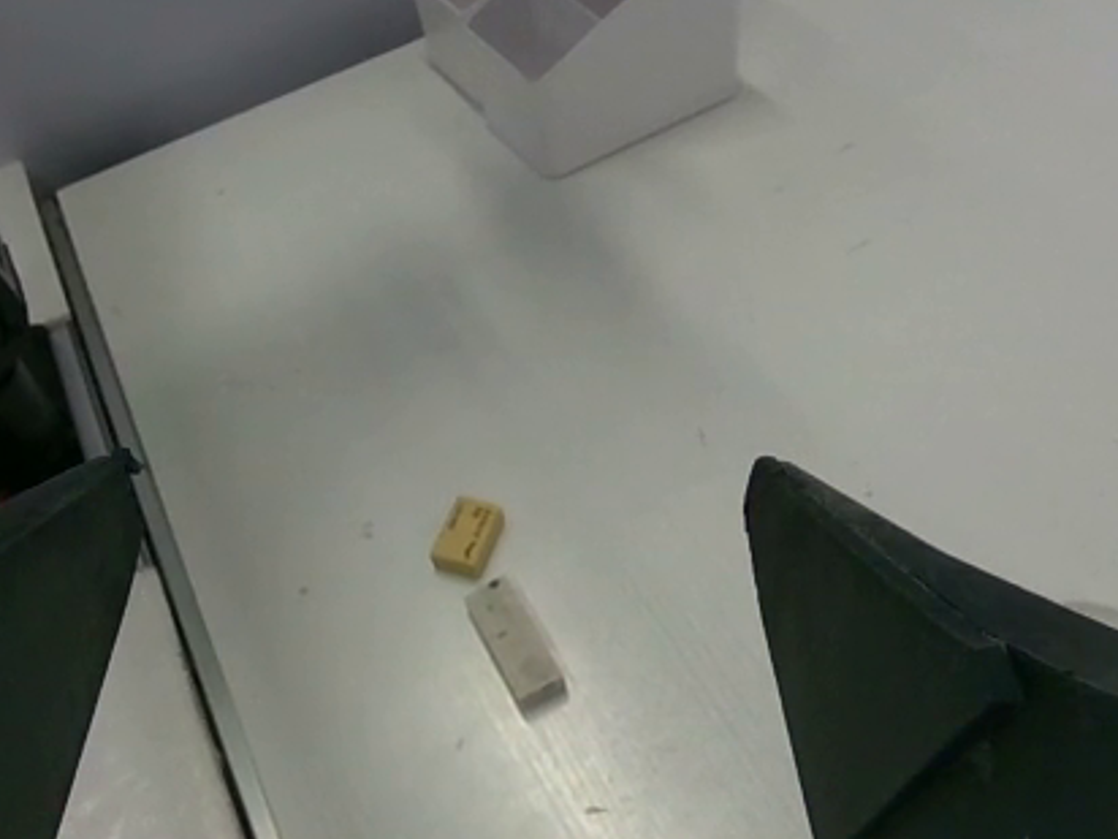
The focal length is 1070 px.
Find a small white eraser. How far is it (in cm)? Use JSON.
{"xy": [506, 625], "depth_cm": 43.8}
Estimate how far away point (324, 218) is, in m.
0.666
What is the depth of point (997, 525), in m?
0.438
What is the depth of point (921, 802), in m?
0.091
